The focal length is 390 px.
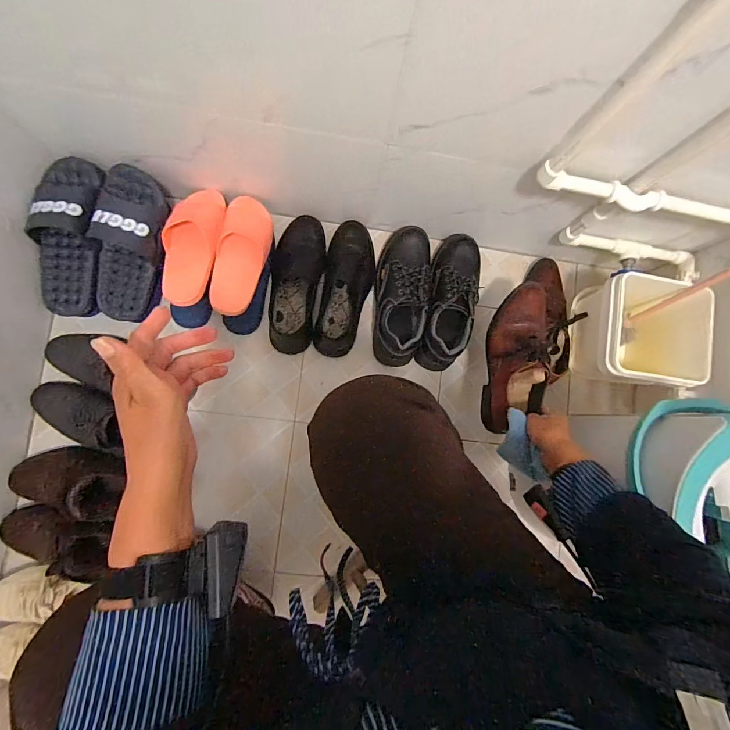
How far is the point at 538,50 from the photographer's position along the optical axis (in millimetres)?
474

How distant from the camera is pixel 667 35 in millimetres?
379

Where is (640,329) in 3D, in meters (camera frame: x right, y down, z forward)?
(0.582, -0.076, 0.831)

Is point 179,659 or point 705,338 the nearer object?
point 179,659

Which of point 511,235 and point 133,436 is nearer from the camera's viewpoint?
point 133,436

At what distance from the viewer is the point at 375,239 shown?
86.8cm

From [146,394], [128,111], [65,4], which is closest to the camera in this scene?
[146,394]

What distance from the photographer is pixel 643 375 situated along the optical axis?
697 millimetres

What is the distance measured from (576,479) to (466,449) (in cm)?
37.5

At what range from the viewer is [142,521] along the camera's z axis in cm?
29.8

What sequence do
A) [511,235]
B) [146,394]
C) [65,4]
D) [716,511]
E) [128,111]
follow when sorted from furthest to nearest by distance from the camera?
[511,235] → [128,111] → [65,4] → [716,511] → [146,394]

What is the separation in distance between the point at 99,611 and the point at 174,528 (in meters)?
0.074

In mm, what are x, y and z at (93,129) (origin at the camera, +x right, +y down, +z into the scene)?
(-477, -415, 692)

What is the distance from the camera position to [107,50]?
638 mm

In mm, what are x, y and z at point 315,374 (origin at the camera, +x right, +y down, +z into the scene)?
(-103, 19, 823)

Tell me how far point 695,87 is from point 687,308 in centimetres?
44.0

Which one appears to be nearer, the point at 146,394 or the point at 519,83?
the point at 146,394

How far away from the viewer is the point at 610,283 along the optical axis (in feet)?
2.389

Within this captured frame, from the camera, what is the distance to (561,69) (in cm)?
46.5

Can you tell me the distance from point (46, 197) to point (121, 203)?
11.5 cm

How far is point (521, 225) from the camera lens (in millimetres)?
855

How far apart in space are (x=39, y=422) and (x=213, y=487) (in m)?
0.358

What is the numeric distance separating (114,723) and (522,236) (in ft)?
3.138
